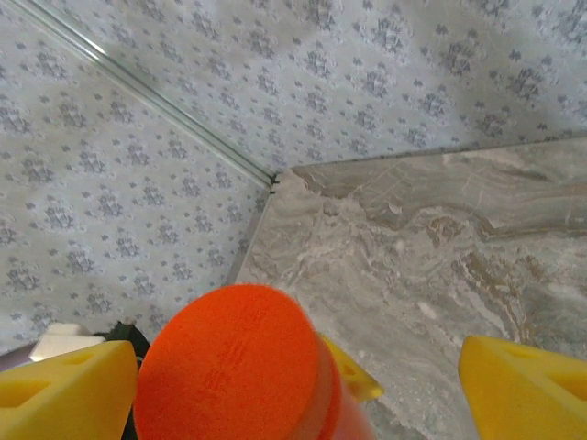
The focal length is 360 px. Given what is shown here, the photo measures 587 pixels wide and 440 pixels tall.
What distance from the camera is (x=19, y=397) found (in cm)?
7.2

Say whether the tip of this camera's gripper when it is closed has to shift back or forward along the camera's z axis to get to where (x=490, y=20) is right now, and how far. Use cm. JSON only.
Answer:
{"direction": "forward", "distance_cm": 27.5}

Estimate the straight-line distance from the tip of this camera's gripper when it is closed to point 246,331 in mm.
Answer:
15

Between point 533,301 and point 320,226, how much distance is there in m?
0.37

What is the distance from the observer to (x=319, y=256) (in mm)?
662

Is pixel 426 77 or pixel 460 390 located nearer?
pixel 460 390

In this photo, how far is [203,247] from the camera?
82.4 cm

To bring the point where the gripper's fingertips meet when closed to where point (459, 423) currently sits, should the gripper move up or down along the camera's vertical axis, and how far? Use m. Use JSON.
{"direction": "down", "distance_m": 0.193}

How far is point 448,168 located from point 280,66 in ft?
1.00

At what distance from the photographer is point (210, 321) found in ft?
0.32

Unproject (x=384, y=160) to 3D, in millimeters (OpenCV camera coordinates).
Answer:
(166, -110, 662)

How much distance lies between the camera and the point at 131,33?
1.948ft

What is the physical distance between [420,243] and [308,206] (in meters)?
0.27

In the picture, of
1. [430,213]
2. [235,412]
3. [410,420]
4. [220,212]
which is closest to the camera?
[235,412]

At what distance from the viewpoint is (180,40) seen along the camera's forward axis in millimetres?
568

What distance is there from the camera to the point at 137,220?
2.376 ft

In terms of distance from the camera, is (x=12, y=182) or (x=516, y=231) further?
(x=12, y=182)

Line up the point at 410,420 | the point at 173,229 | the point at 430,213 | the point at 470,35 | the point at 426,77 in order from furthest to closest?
the point at 173,229, the point at 430,213, the point at 426,77, the point at 410,420, the point at 470,35

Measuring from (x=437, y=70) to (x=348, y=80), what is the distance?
0.12 metres

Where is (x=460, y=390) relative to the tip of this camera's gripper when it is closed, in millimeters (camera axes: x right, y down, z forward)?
(192, 163, 318)

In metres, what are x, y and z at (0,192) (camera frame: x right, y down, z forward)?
(-0.479, -0.045, 0.577)

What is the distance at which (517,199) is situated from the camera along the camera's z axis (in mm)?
467

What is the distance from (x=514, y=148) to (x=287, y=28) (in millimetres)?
355

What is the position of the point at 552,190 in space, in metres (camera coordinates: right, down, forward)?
(0.322, -0.038, 0.443)

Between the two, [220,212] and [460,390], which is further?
[220,212]

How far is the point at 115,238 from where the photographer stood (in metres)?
0.70

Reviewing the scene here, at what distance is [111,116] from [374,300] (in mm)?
592
